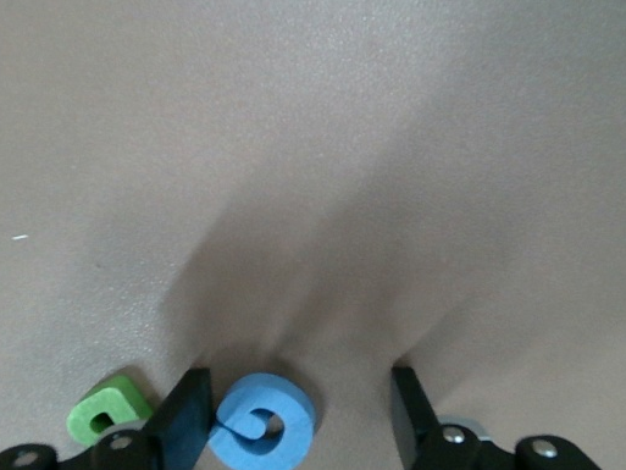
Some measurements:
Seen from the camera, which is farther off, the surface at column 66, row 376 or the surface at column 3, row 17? the surface at column 66, row 376
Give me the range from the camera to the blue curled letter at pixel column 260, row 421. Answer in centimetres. approx. 14.7 centimetres
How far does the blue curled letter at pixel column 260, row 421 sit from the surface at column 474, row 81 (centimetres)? approx. 12.0 centimetres
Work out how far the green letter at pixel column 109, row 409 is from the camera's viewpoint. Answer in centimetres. approx. 14.9 centimetres
